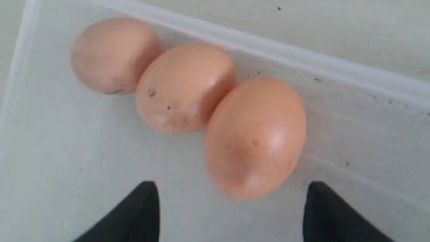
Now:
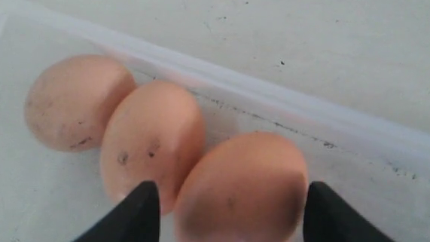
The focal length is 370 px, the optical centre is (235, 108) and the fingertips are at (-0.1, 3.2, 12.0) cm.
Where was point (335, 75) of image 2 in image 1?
[326, 16]
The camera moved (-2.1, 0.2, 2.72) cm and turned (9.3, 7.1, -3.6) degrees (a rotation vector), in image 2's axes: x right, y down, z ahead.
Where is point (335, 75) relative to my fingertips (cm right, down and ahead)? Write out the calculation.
Same point in image 1: (326, 16)
Lens distortion: small
With the camera's turn undone = (326, 16) rotated by (-9.3, -7.1, 3.6) degrees = (280, 83)
Parallax in x = 280 − 335 = -55 px
Pixels from centre = 280 − 235 = 45 px
Depth = (focal length × move right − pixels from centre × move ahead) ÷ parallax = (370 × (-2.1) − 45 × 2.72) ÷ (-55) = (-777 − 122.4) ÷ (-55) = -899.4 ÷ (-55) = 16.4 cm
Right of the camera = (x − centre x) × depth ÷ focal length = (335 − 235) × 16.4 ÷ 370 = 4.4 cm
Down from the camera = (y − centre y) × depth ÷ focal length = (75 − 108) × 16.4 ÷ 370 = -1.5 cm
From the fingertips = (right, down, depth) − fingertips = (4.4, -1.5, 16.4) − (-0.1, 3.2, 12.0) = (4.5, -4.7, 4.4) cm
Between the fingers? no
